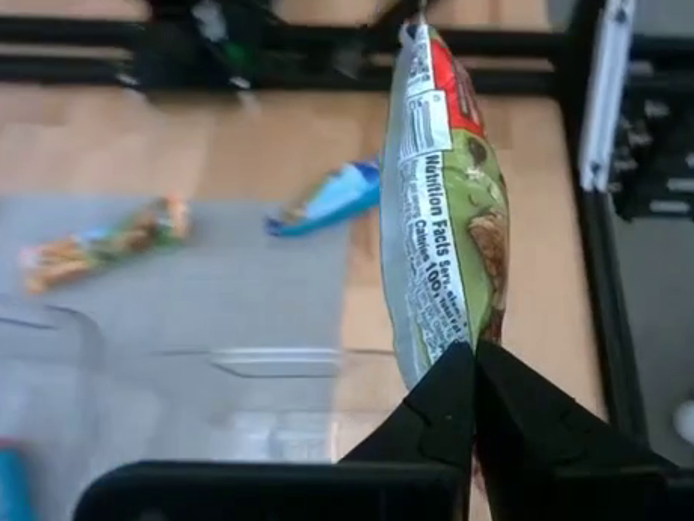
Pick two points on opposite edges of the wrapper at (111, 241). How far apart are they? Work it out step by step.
Physical size: about 13.1 cm
Endpoints: (24, 273), (187, 214)
Apparent size = sqrt((187 - 24)^2 + (273 - 214)^2) = 173 px
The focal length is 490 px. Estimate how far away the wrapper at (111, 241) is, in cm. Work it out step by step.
Distance from the camera = focal length * physical size / apparent size = 490 * 13.1 / 173 = 37.1 cm
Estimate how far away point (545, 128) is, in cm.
46.5
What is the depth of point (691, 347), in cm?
122.2
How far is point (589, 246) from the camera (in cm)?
40.3
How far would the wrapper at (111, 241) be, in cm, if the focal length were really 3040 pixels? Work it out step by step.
Distance from the camera = focal length * physical size / apparent size = 3040 * 13.1 / 173 = 230.2 cm
